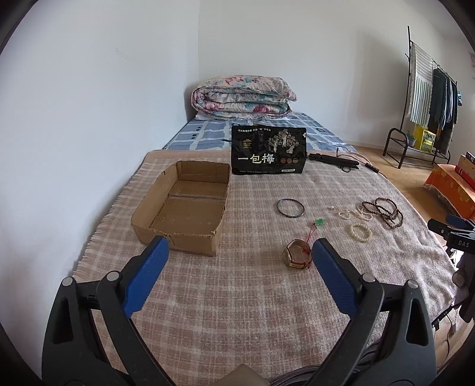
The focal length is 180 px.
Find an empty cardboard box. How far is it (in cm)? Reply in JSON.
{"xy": [181, 205], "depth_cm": 43.1}
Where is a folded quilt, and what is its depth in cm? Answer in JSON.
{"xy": [243, 95], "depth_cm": 116.0}
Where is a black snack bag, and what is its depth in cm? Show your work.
Pixel: (269, 150)
Edges: (268, 126), (268, 174)
Size in the image = 174 − 126 = 48 px
Physical size ≈ 14.8 cm
Depth = focal length × physical size ÷ size in the image = 180 × 14.8 ÷ 48 = 55.5 cm
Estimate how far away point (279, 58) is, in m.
1.367
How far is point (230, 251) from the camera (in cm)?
33.1
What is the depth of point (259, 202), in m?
0.454
